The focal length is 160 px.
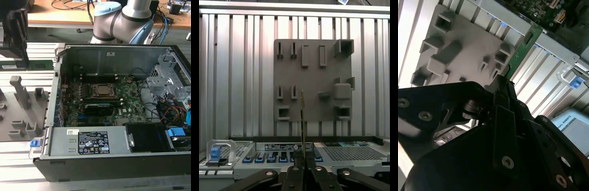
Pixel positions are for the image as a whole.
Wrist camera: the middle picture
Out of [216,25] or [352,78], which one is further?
[216,25]

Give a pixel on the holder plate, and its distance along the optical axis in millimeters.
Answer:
(314,79), 417 millimeters

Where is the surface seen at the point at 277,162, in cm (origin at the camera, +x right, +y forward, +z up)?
(-2.9, 26.6, -11.4)

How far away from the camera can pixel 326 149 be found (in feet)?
1.112

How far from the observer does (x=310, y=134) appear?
41.6 cm

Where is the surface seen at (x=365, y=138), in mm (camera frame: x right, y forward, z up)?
(184, 405, -112)

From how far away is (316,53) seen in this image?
0.419 metres

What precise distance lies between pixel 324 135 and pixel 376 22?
35.2cm

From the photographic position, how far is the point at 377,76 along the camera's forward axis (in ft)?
1.434

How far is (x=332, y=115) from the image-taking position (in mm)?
416

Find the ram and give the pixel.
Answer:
(303, 115)

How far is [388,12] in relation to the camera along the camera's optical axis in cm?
44.8

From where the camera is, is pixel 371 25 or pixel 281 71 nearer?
pixel 281 71

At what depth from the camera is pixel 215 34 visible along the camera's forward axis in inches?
16.60

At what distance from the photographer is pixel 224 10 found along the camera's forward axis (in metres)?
0.419

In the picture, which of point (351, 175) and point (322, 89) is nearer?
point (351, 175)

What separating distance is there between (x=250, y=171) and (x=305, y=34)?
35.7 cm

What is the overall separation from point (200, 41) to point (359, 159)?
468 mm
